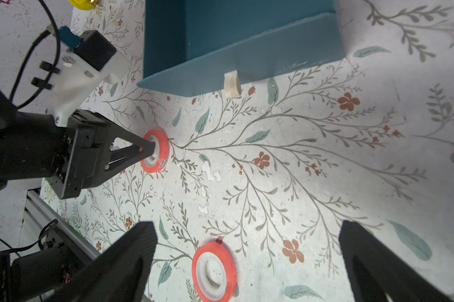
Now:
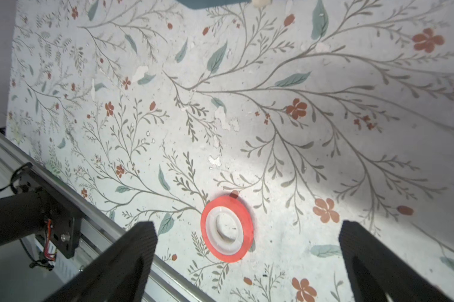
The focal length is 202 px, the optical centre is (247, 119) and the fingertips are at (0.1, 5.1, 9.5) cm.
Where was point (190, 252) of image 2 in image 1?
[184, 301]
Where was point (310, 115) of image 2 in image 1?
[272, 165]
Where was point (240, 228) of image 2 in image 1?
[224, 273]
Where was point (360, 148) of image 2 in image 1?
[312, 192]
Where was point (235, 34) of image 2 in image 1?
[215, 102]
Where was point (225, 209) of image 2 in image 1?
[211, 254]
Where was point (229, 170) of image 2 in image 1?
[214, 218]
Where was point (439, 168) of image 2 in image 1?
[374, 206]
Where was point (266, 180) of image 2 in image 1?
[244, 225]
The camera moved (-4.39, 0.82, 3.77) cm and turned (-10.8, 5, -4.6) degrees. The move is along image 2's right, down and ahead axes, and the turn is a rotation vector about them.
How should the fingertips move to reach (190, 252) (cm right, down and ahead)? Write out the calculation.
Match in image 1: (184, 301)
Lens distortion: small
With the camera's turn undone = (184, 301) rotated by (10.8, -5, 4.6) degrees = (162, 240)
Shift in x = 162 - 190 = -28 px
Pixels from centre = 162 - 247 = -85 px
Depth = (focal length * move right - pixels from centre * move ahead) / shift = (202 * (-4.39) - (-85) * 3.77) / (-28) = (-886.78 - (-320.45)) / (-28) = -566.33 / (-28) = 20.2 cm
Right of the camera ≈ -5.7 cm
Down from the camera ≈ 12.5 cm
Offset = (right, down, depth) - fingertips = (-5.7, 12.5, 20.2) - (0.1, 5.1, 9.5) = (-5.8, 7.4, 10.7) cm
If I closed now, would that point be between the fingertips? no
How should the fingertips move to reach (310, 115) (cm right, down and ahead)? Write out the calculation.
Match in image 1: (272, 165)
Lens distortion: small
With the camera's turn undone = (272, 165) rotated by (10.8, -5, 4.6) degrees = (252, 127)
Shift in x = 252 - 310 = -58 px
Pixels from centre = 252 - 247 = 5 px
Depth = (focal length * move right - pixels from centre * move ahead) / shift = (202 * (-4.39) - 5 * 3.77) / (-58) = (-886.78 - 18.85) / (-58) = -905.63 / (-58) = 15.6 cm
Right of the camera = (x - centre x) * depth / focal length = (310 - 247) * 15.6 / 202 = 4.9 cm
Down from the camera = (y - centre y) * depth / focal length = (115 - 119) * 15.6 / 202 = -0.3 cm
Offset = (right, down, depth) - fingertips = (4.9, -0.3, 15.6) - (0.1, 5.1, 9.5) = (4.8, -5.4, 6.1) cm
If I closed now, would that point be between the fingertips? no
